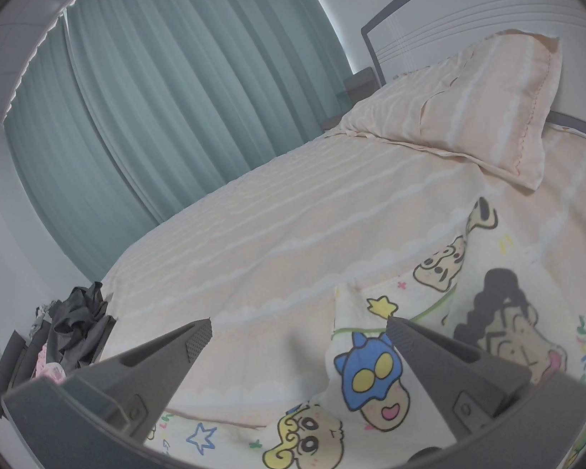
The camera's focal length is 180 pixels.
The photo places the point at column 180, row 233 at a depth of 55.9 cm.
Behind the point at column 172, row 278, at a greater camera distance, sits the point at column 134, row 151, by 67.0 cm.
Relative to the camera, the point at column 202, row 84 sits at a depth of 87.4 cm.
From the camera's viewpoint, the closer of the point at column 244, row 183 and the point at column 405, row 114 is the point at column 405, row 114.
